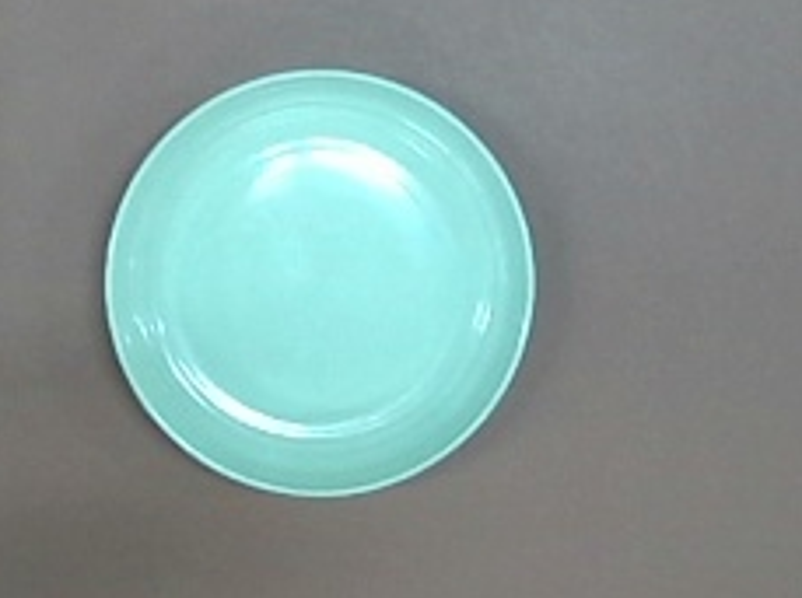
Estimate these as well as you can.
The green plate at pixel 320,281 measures twenty centimetres across.
